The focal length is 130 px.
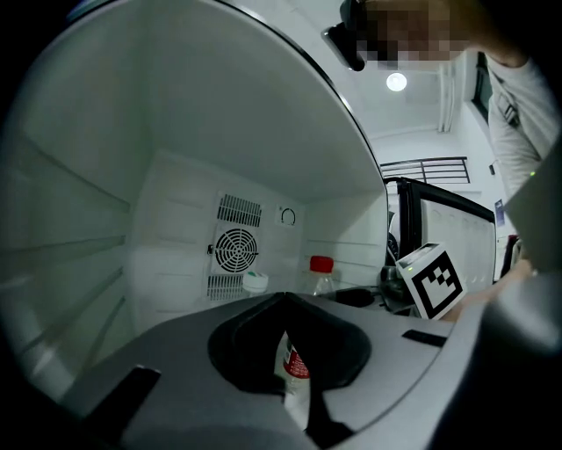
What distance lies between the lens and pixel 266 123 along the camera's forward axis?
114mm

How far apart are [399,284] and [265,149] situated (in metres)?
0.254

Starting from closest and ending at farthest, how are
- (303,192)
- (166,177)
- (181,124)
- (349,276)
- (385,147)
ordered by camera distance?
(181,124) < (166,177) < (349,276) < (303,192) < (385,147)

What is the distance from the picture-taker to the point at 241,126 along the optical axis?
4.65 inches

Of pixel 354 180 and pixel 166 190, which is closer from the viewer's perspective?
pixel 166 190

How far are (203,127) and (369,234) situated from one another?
12.05 inches

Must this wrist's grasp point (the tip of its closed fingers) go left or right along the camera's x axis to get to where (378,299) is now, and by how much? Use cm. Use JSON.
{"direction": "right", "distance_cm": 12.1}

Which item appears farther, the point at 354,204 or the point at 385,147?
the point at 385,147

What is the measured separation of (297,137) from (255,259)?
0.720 feet

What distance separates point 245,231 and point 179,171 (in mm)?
151

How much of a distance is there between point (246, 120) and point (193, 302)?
27.2 cm

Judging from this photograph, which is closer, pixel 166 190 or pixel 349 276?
pixel 166 190

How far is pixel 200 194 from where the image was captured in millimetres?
193

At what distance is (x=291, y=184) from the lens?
0.817 ft

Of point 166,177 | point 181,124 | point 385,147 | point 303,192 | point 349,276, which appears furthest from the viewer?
point 385,147

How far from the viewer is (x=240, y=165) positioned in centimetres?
19.8

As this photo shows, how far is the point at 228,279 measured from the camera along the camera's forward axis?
22.3 cm

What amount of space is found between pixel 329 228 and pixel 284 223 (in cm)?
10.6

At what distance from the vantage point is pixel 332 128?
111 mm

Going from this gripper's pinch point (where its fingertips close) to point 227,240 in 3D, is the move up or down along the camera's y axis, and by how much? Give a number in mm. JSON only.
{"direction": "up", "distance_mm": 33}

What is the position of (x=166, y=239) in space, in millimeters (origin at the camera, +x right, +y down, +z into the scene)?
(-174, 16, 159)

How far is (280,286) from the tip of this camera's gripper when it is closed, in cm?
21.6

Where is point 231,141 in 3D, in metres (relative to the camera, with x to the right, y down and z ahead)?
(-0.065, -0.110, 0.142)

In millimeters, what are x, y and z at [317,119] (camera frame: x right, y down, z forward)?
(32, -103, 103)

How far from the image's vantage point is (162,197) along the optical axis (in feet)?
0.504

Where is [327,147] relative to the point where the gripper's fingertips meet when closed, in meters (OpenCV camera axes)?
(0.043, -0.150, 0.029)

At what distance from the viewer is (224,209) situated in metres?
0.221
